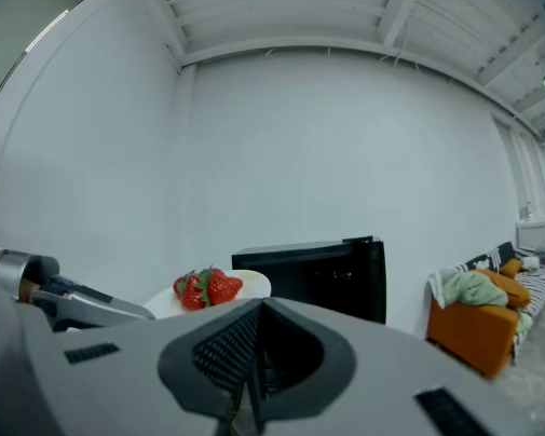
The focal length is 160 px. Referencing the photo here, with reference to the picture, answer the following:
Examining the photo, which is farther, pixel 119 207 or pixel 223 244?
pixel 223 244

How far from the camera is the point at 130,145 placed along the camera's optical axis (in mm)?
670

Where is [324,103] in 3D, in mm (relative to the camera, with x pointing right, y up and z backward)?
(404, 876, -1062)

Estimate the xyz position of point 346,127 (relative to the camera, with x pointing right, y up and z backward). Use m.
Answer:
(0.547, 0.653, -1.040)

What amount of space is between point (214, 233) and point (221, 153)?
0.543 metres

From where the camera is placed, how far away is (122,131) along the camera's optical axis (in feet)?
1.991

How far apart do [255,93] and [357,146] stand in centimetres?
87.5

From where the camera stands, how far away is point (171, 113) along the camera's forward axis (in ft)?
3.370

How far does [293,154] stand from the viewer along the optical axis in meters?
1.026

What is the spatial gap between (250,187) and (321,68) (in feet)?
4.139

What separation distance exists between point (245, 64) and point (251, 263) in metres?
1.673

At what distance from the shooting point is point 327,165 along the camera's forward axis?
1.016 meters

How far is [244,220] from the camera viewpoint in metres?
0.995

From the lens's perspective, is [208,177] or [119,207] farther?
[208,177]

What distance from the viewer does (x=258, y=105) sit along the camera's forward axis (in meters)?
1.069

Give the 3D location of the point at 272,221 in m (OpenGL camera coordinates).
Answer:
(0.000, -0.023, -0.992)

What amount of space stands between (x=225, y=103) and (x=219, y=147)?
407mm

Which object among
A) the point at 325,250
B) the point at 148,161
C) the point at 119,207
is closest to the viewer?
the point at 325,250

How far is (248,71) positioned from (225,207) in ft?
3.963

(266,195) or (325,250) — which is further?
(266,195)

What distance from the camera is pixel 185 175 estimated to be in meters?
1.022

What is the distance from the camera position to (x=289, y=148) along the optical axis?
103.0 centimetres

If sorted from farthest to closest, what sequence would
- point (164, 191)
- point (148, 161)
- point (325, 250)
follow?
point (164, 191) → point (148, 161) → point (325, 250)
